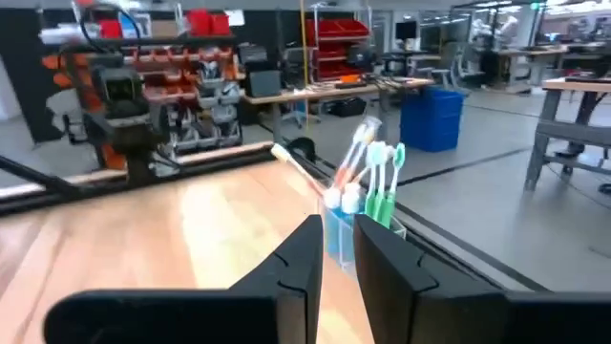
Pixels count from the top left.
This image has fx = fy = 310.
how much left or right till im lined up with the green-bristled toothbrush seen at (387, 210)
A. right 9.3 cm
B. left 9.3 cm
A. right 9.3 cm
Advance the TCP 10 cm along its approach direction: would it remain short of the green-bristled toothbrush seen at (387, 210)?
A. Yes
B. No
A. Yes
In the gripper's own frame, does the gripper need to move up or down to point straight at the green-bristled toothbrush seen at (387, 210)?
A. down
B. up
A. down
